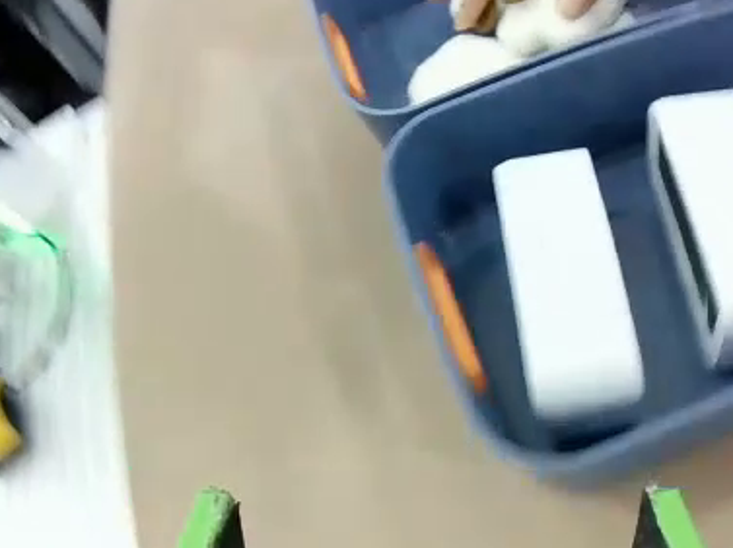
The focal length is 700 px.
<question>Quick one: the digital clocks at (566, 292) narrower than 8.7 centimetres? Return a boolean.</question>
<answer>true</answer>
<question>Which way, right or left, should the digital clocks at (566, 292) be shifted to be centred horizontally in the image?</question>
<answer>left</answer>
